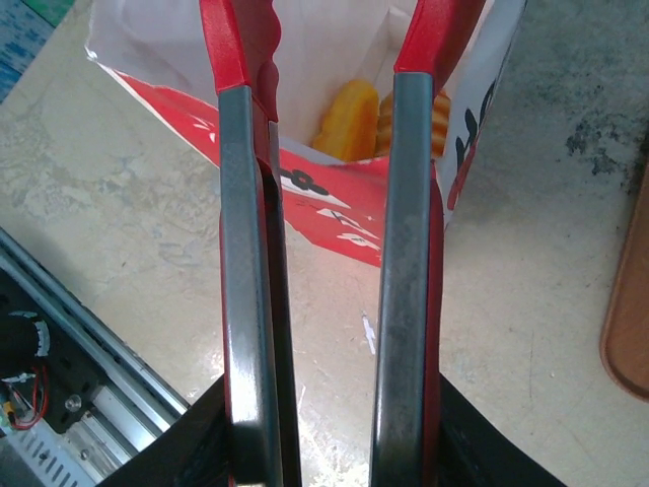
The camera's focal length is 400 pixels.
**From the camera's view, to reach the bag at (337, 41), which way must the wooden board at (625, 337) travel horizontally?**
left

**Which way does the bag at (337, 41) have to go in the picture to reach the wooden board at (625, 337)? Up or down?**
down

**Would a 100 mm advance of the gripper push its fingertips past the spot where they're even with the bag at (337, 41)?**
no

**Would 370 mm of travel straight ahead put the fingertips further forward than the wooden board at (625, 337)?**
yes

